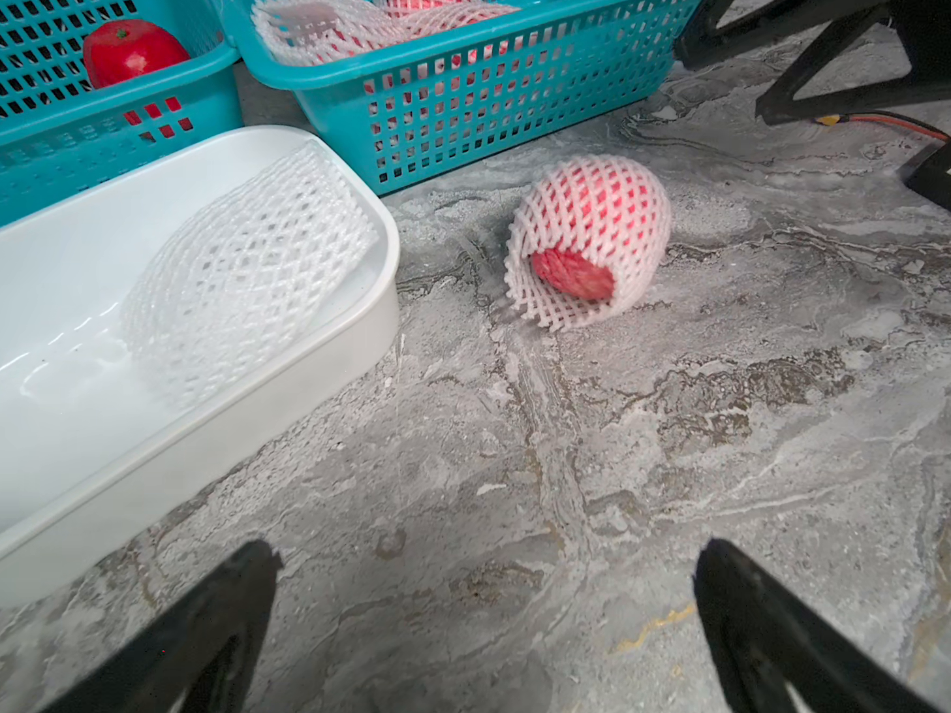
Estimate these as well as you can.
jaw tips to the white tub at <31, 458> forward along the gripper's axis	0.107 m
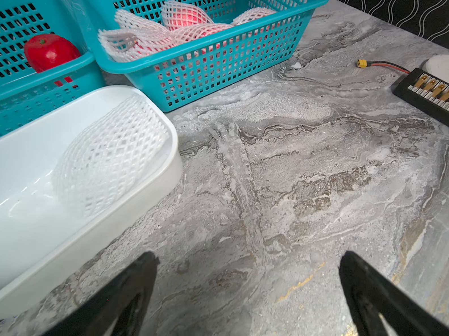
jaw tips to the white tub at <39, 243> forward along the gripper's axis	0.090 m
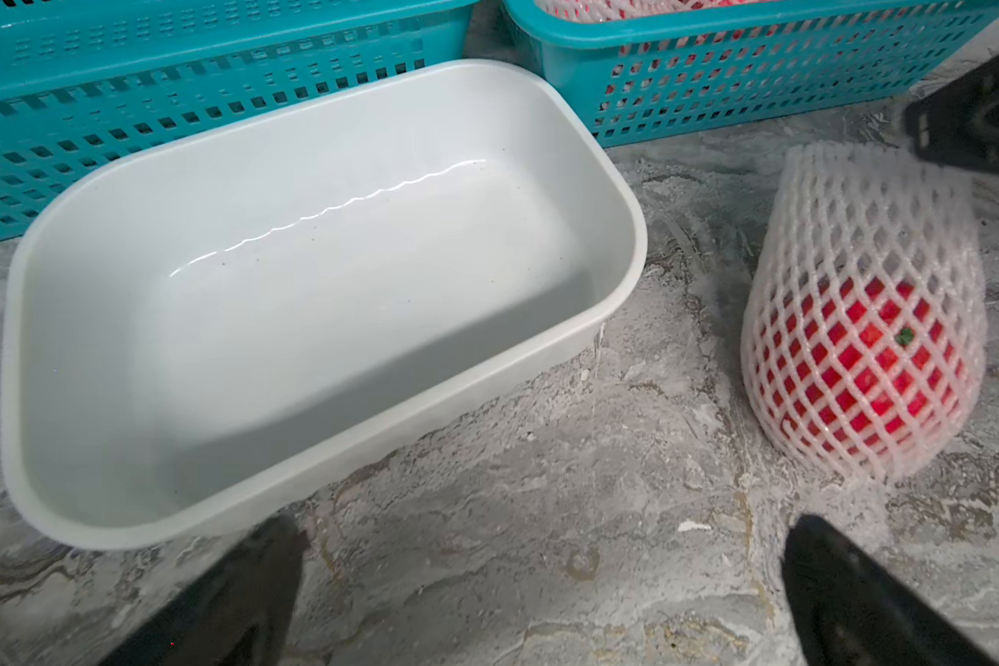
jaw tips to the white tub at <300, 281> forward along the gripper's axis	0.174 m
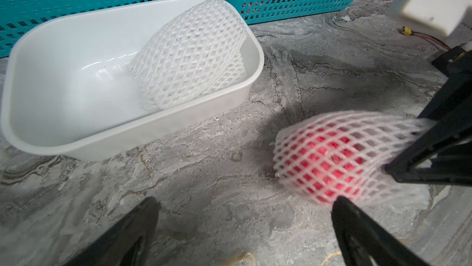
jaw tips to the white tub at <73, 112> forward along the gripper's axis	0.129 m
